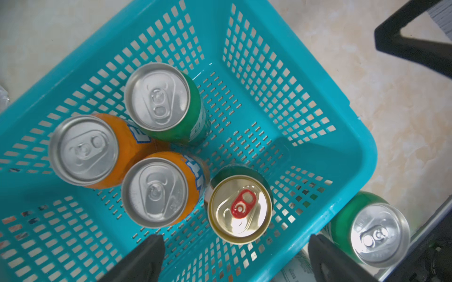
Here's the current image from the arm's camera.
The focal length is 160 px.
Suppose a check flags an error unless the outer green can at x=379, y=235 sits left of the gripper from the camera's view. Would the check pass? No.
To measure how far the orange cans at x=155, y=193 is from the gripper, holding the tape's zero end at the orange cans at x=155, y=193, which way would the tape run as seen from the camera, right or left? Right.
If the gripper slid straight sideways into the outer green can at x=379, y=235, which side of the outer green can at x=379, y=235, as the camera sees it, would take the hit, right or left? Left.
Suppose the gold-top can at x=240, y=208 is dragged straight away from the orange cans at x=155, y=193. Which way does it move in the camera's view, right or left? Right.
